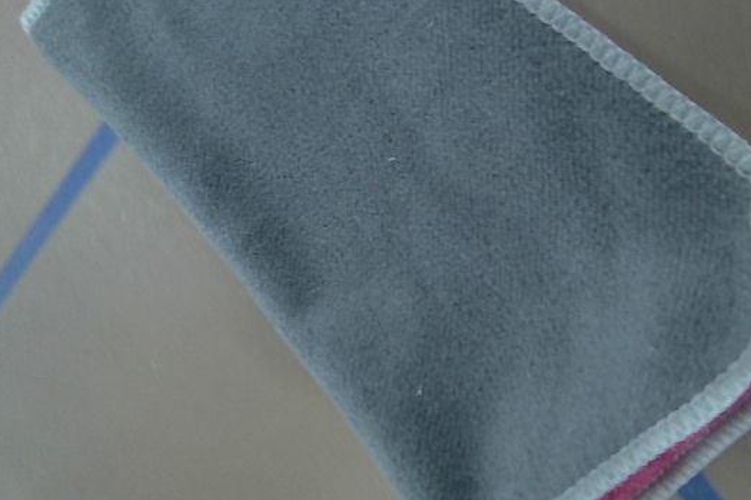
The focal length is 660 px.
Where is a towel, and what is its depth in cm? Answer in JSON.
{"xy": [512, 249], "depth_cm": 18.1}
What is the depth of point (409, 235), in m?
0.193
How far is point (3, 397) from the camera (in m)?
0.325
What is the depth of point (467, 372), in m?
0.184
